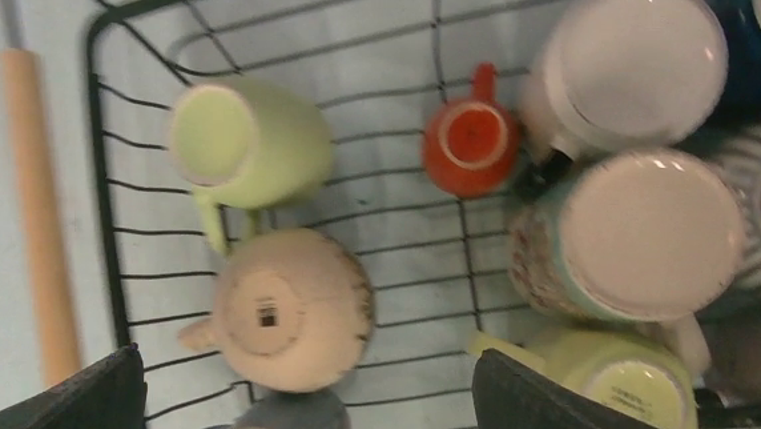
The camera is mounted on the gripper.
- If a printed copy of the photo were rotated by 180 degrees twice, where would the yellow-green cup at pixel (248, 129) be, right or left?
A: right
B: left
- B
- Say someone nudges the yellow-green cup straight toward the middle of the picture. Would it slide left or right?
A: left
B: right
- B
